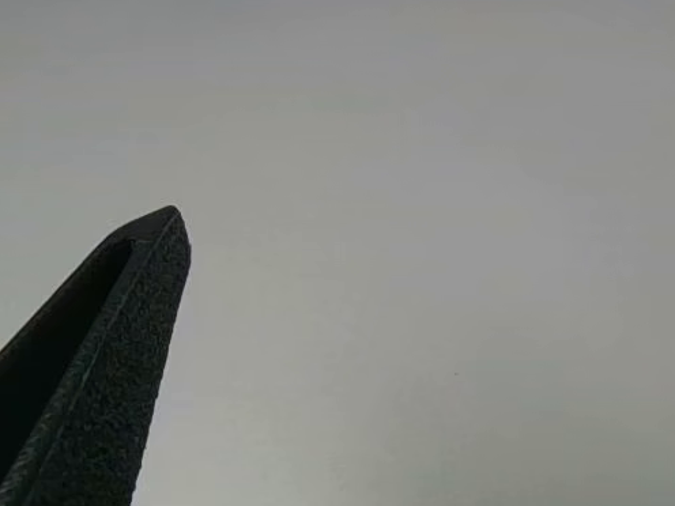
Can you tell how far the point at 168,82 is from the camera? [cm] Approx. 42.0cm.
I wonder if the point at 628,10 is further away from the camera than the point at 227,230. Yes.
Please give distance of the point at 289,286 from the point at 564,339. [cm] Approx. 10.0cm.
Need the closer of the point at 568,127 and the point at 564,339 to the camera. The point at 564,339.
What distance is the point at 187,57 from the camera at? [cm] Approx. 43.0cm.
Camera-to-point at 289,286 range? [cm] Approx. 32.0cm.
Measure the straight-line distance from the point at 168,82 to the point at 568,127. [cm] Approx. 18.5cm.
